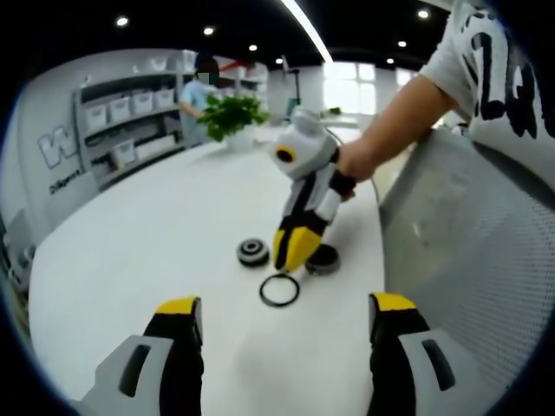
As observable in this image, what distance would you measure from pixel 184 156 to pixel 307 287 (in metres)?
1.115

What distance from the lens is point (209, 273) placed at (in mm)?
222

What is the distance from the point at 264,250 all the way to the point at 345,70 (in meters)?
5.547

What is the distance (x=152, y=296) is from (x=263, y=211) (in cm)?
24.4

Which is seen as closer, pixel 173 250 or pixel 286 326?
pixel 286 326

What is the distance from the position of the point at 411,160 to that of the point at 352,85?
5198 millimetres

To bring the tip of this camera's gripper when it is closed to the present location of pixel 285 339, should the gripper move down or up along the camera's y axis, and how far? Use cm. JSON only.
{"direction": "down", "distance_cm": 6.1}

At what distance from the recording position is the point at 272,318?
16.6 cm

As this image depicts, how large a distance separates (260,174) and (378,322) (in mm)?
501

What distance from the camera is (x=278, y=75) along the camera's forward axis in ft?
13.858

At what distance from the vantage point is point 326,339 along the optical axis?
141 mm

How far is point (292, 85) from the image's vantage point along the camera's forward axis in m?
4.206

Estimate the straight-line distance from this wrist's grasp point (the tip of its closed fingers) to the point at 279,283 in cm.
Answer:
9.3

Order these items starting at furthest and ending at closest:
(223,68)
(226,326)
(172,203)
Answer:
1. (223,68)
2. (172,203)
3. (226,326)

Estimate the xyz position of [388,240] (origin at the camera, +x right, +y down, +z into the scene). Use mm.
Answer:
(190, 49, 288)

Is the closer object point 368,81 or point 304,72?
point 368,81

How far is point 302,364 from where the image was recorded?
0.121 meters

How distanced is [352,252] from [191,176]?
58.5cm

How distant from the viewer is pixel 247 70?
310.6 centimetres

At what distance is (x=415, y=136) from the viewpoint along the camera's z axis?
0.223m

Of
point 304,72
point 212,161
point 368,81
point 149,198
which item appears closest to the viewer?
point 149,198

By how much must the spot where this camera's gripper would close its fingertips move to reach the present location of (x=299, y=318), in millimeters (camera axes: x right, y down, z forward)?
(14, 49, 49)

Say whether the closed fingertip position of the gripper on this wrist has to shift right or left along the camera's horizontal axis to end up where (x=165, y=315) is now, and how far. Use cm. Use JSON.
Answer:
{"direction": "left", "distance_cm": 6.5}

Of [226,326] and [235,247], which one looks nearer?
[226,326]

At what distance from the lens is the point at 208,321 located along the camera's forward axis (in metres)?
0.160

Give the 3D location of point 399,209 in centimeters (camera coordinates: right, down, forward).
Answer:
(21.8, -0.7, 29.5)

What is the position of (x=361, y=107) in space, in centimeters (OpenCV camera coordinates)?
(213.4, -284.8, 408.4)
